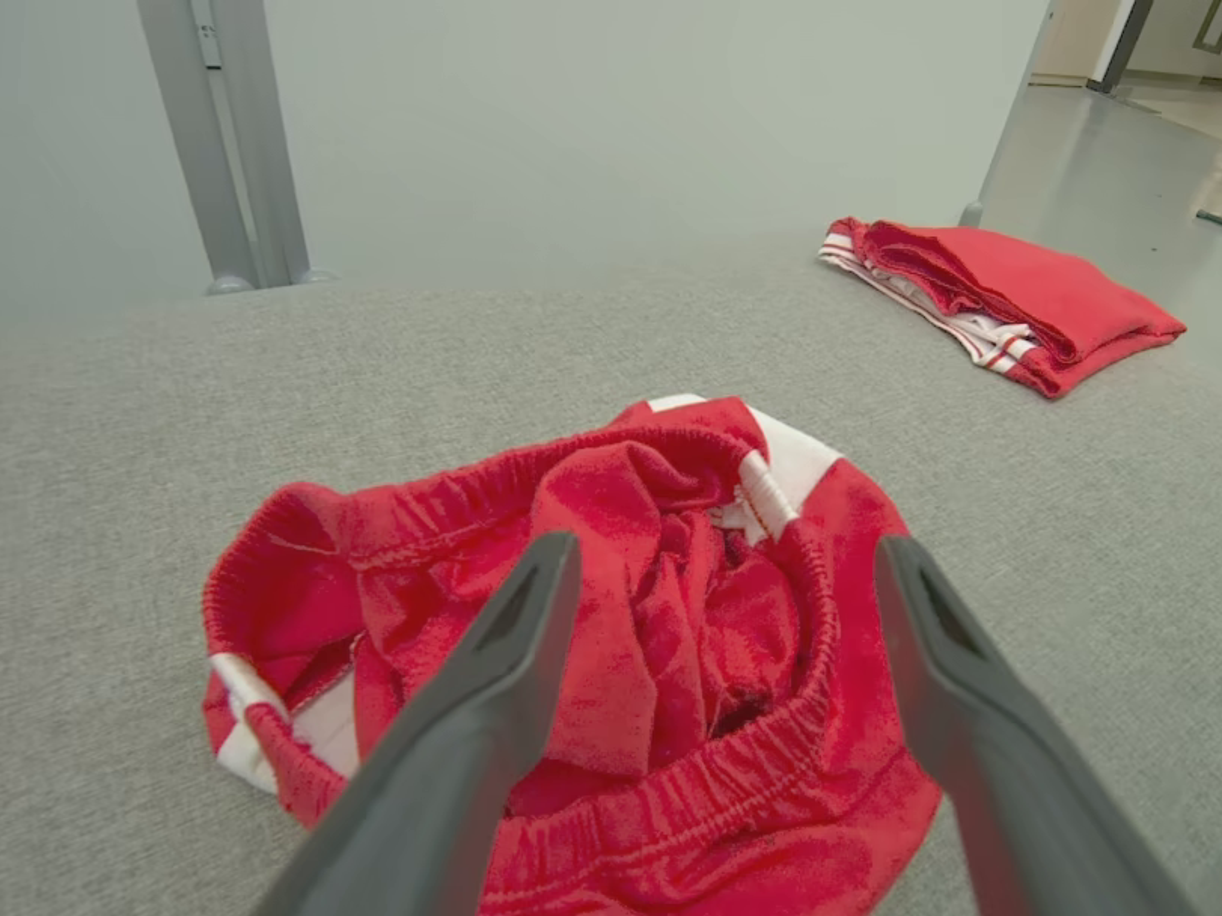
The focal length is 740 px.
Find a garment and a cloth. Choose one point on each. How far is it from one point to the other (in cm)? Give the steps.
Garment: at (720, 811), depth ≈ 15.3 cm
Cloth: at (1041, 318), depth ≈ 42.5 cm
Offset in the image plane ≈ 26.1 cm
Depth offset = 42.5 − 15.3 = 27.2 cm
Distance = √(offset in the image plane² + depth offset²) = √(26.1² + 27.2²) = 37.7 cm
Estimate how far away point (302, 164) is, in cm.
60.6
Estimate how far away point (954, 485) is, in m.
0.33
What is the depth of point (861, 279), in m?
0.49
